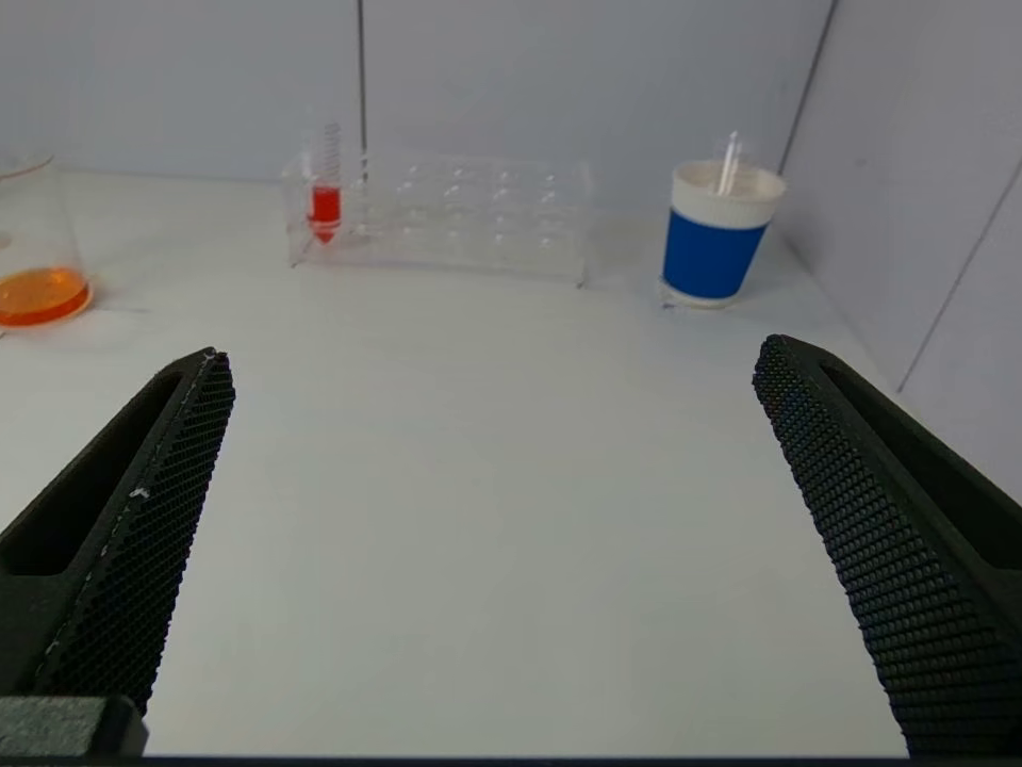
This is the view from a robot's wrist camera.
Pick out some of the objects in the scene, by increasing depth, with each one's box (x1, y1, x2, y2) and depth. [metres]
1. blue and white cup: [660, 161, 786, 308], 0.487 m
2. test tube: [309, 121, 342, 244], 0.549 m

